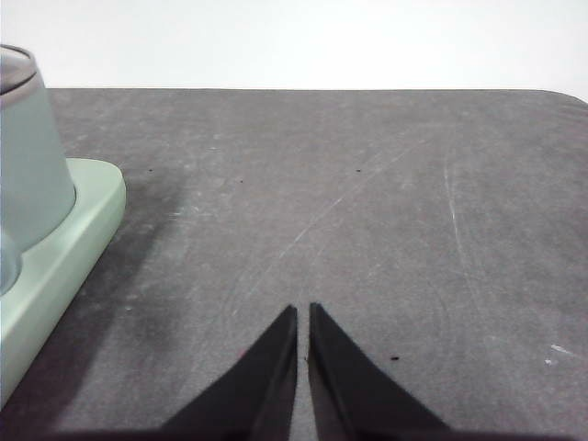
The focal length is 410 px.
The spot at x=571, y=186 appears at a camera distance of 42.1 cm.
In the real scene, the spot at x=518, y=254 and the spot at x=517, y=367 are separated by 11.5 cm, point to point.
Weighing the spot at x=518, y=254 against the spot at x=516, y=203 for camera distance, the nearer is the spot at x=518, y=254.
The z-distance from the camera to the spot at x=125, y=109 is 59.8 cm.
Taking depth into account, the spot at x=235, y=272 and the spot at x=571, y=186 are 34.9 cm apart.
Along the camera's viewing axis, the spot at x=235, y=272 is 31.0 cm out.
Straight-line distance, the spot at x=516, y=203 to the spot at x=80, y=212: 36.9 cm.
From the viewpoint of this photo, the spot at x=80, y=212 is 27.7 cm away.
